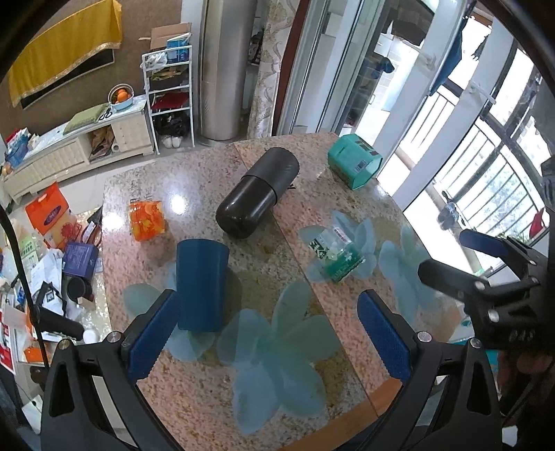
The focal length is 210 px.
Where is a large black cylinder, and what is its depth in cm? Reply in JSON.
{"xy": [258, 201], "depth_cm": 32.5}
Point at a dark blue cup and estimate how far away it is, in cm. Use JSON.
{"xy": [201, 283], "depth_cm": 24.6}
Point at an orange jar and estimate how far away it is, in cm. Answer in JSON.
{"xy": [146, 220], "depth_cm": 28.1}
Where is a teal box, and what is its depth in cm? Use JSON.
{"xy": [354, 165], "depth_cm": 41.2}
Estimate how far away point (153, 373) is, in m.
0.217
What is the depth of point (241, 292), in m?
0.309
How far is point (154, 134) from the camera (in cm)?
131.5
